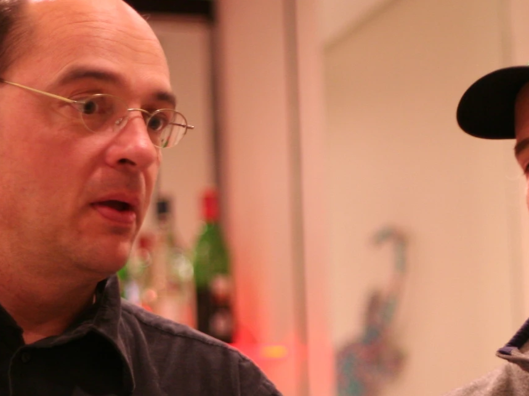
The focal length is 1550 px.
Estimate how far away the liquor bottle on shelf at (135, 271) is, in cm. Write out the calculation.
Edges: (140, 232), (141, 307)
Actual size ≈ 21.6 cm
Size in the image = √((141 − 140)² + (307 − 232)²) = 75 px
Depth = focal length × actual size ÷ size in the image = 1550 × 21.6 ÷ 75 = 446.4 cm
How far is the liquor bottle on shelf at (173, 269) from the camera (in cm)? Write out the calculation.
Edges: (169, 197), (173, 320)
Actual size ≈ 36.2 cm
Size in the image = √((173 − 169)² + (320 − 197)²) = 123 px
Depth = focal length × actual size ÷ size in the image = 1550 × 36.2 ÷ 123 = 456.2 cm
